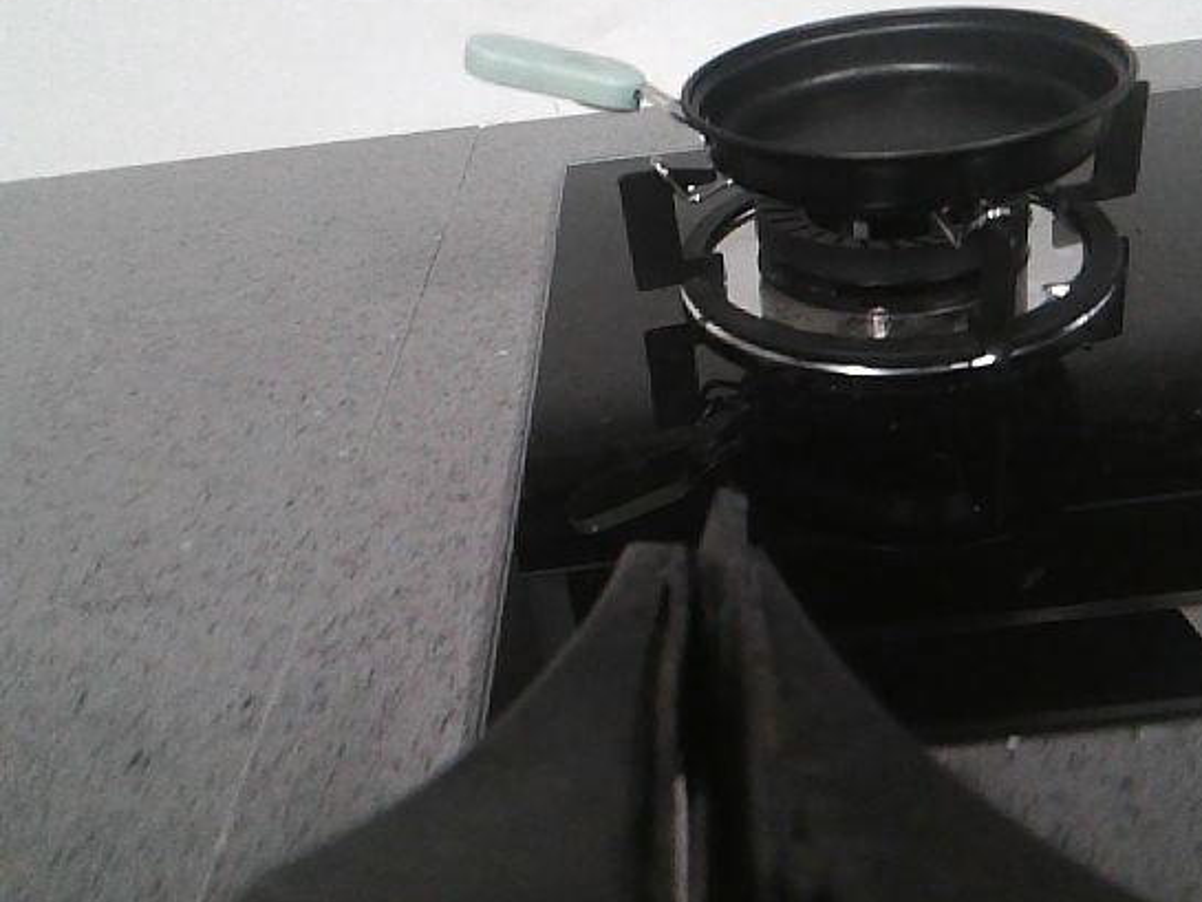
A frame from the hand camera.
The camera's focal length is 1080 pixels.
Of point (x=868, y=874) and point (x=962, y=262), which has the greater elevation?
point (x=868, y=874)
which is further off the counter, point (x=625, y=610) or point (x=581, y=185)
point (x=625, y=610)
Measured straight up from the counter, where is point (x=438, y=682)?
0 centimetres
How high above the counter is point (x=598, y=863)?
16 centimetres
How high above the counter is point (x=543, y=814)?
16 centimetres
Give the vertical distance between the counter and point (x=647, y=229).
4 centimetres
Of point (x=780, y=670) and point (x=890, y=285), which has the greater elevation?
point (x=780, y=670)
